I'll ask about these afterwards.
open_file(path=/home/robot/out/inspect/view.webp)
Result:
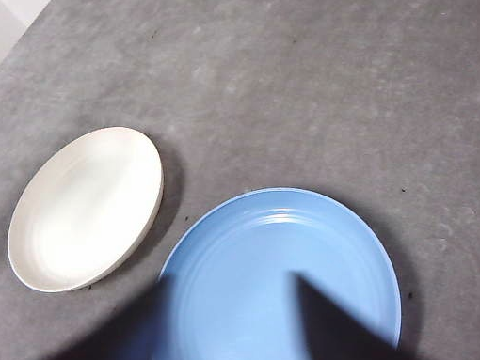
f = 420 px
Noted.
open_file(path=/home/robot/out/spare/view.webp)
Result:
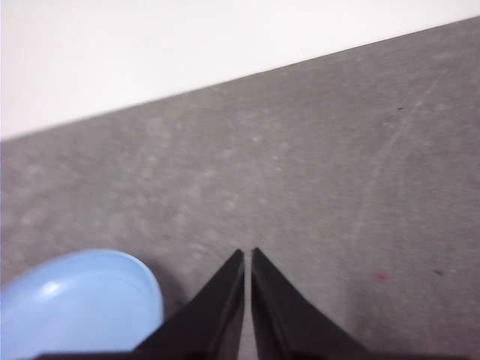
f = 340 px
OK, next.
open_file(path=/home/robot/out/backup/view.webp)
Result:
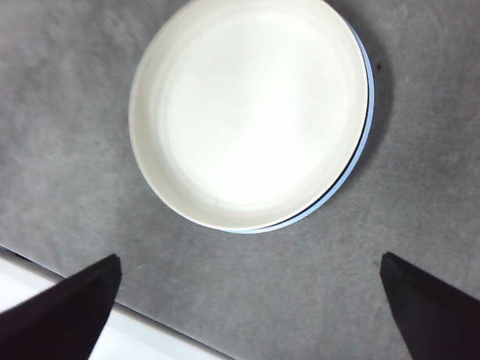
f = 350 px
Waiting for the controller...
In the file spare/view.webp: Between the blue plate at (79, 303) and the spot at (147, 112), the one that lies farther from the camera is the spot at (147, 112).
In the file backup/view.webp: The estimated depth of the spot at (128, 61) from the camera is 38.8 centimetres.
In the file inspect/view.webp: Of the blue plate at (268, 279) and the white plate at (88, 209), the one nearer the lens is the blue plate.
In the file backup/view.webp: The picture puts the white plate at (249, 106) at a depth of 31.2 centimetres.
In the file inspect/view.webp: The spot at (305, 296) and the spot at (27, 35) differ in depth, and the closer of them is the spot at (305, 296).
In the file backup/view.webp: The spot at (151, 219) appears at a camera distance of 35.3 centimetres.
